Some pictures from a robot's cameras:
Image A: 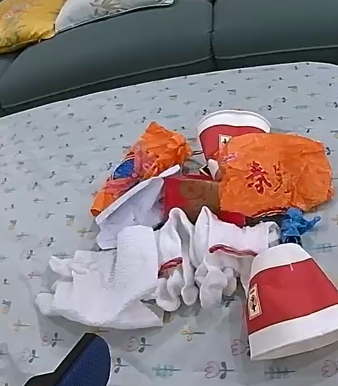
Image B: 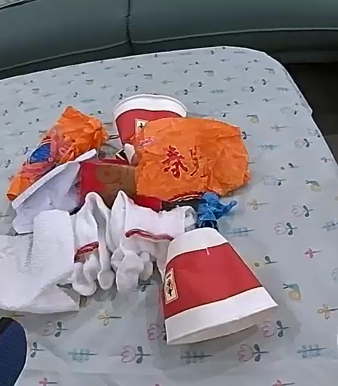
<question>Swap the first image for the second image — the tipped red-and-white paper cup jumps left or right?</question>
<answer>left</answer>
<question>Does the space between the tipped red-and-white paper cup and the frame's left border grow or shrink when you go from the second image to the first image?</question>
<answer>grow</answer>
